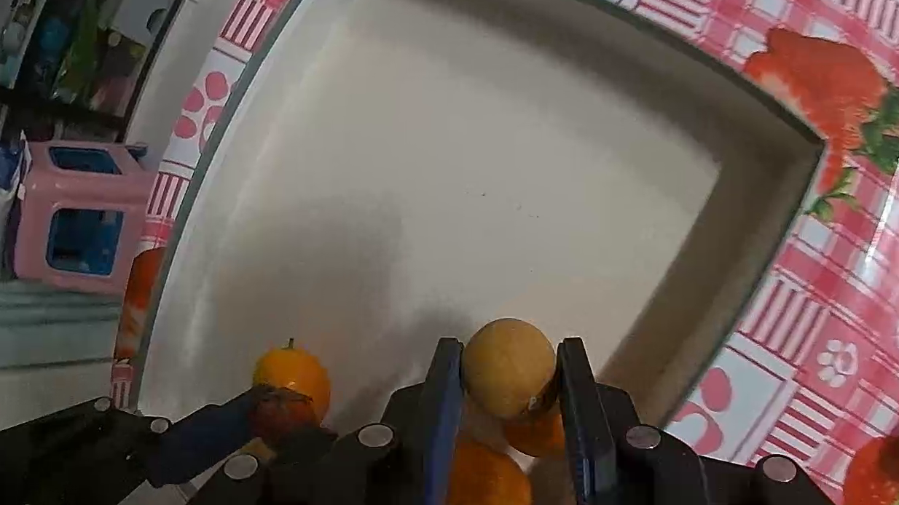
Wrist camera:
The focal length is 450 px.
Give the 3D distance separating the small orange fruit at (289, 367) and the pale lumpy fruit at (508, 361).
101 millimetres
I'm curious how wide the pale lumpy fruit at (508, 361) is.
Around 23 millimetres across.
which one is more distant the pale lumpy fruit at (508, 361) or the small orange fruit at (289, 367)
The small orange fruit is further.
